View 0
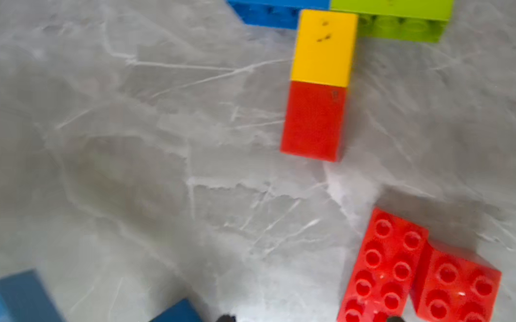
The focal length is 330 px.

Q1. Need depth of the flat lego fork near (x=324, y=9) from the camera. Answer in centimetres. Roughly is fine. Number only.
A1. 18

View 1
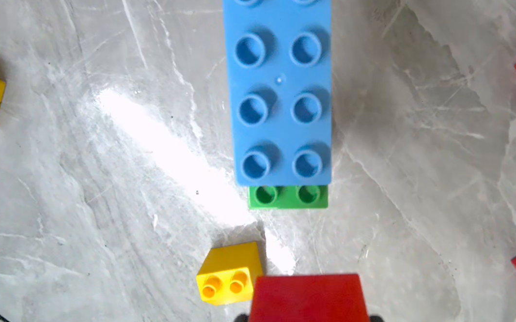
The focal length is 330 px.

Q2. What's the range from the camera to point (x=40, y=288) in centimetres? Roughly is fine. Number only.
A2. 25

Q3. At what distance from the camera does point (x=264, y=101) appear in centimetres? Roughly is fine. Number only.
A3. 10

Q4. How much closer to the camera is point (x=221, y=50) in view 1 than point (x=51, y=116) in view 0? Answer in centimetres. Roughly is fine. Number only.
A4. 8

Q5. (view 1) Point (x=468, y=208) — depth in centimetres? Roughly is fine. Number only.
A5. 19

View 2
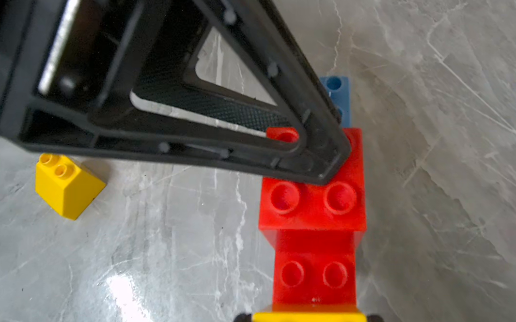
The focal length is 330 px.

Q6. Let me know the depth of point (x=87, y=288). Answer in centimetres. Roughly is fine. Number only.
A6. 24

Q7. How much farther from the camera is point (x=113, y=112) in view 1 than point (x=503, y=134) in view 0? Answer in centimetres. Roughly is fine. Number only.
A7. 4

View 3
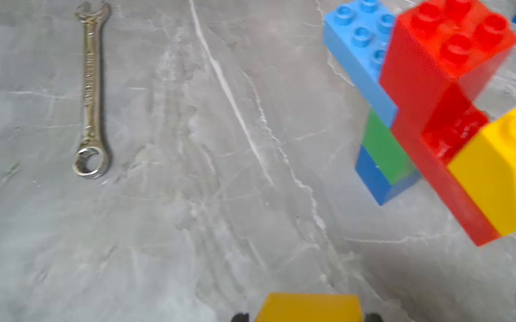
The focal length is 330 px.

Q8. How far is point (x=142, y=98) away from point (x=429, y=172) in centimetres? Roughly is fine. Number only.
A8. 23

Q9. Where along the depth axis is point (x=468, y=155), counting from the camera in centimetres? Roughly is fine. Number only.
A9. 11

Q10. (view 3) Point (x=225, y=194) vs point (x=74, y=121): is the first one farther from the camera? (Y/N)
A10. N

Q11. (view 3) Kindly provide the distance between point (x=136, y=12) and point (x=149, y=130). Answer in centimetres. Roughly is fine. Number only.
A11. 13

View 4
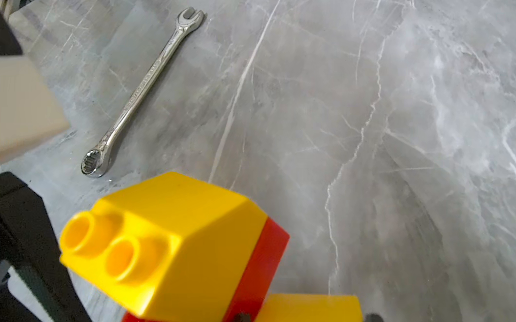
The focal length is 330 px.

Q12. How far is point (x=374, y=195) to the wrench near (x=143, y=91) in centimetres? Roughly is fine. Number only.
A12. 22

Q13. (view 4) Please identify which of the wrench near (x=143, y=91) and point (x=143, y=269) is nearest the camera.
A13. point (x=143, y=269)

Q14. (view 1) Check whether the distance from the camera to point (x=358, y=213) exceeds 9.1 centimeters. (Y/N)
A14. Y

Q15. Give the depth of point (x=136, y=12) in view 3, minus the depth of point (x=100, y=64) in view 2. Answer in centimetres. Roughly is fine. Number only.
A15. 25

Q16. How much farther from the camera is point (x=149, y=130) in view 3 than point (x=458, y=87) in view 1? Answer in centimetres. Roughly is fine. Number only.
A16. 10

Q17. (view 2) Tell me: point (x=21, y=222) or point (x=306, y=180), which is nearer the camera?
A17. point (x=306, y=180)

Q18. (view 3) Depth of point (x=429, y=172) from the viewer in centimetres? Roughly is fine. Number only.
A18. 14

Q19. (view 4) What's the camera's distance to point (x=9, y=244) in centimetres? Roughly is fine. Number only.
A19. 15

